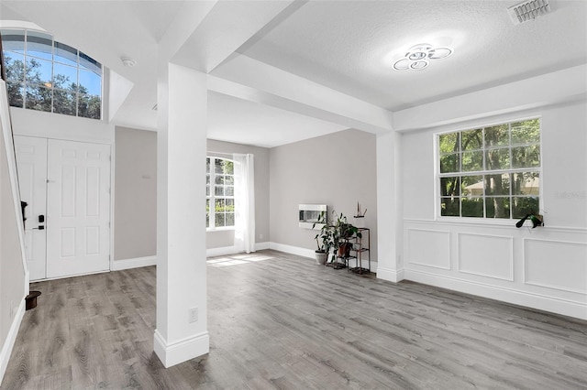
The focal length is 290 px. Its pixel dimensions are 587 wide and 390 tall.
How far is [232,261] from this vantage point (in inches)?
249

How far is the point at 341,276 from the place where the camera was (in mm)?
5027

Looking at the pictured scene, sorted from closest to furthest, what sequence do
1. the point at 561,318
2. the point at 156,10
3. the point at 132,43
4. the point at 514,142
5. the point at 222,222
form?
the point at 156,10
the point at 132,43
the point at 561,318
the point at 514,142
the point at 222,222

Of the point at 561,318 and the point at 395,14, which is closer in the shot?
the point at 395,14

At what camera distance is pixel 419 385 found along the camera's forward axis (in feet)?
6.91

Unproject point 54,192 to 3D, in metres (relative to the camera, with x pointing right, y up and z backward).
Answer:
(-3.94, 0.04, -4.84)

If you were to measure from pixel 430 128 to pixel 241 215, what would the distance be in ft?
15.1

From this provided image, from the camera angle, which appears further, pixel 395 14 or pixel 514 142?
pixel 514 142

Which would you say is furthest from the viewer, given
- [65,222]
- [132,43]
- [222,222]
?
[222,222]

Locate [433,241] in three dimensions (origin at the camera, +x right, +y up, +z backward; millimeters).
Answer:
(2175, -720, -4570)

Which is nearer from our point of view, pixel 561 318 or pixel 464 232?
pixel 561 318

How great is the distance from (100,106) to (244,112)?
2.86 metres

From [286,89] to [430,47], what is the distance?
146 centimetres

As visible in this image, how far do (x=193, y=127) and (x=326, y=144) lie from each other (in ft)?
13.7

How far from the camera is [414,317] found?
3330mm

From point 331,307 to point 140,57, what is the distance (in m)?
3.40

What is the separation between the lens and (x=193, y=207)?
246 centimetres

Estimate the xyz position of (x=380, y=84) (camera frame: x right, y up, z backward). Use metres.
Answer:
(1.08, 1.38, -3.66)

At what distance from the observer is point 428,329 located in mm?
3023

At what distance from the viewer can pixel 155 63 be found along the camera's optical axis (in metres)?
2.86

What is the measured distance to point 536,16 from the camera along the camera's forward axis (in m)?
2.24

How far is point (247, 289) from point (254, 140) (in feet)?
12.0

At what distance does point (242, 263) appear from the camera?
20.2 feet
